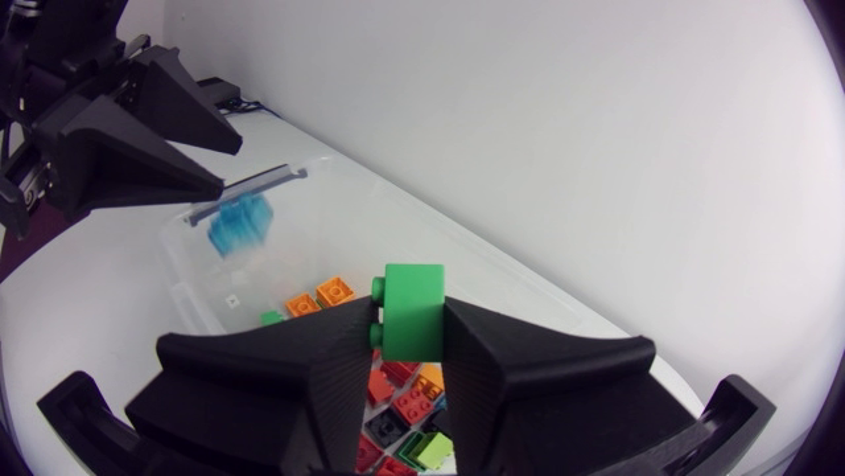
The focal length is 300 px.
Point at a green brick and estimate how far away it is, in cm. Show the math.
Position in the image: (412, 287)
Opposite edges: (405, 361), (408, 263)
Span in pixels = √((408 - 405)² + (361 - 263)²) = 98 px
True span ≈ 3.1 cm
Depth = focal length · true span / span in pixels = 300 · 3.1 / 98 = 9.5 cm
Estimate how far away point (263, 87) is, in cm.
75.5
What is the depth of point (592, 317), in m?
0.42
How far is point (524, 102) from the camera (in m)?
0.39
